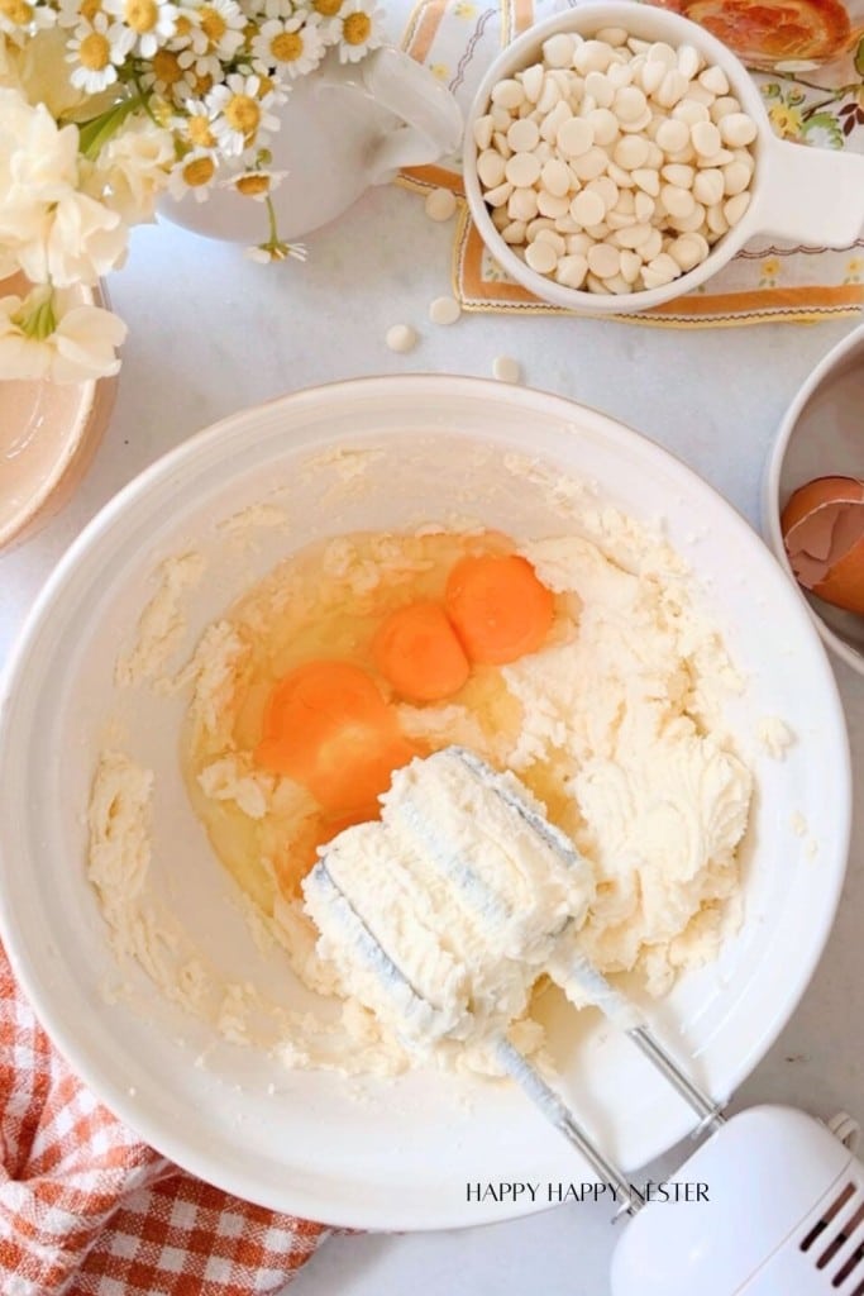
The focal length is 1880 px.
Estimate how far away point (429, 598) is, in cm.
68.0
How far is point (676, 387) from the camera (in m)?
0.655
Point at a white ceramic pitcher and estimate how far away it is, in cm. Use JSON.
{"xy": [335, 146], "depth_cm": 58.1}
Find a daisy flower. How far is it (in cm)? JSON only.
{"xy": [240, 113], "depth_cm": 48.9}
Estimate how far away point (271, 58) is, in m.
0.507
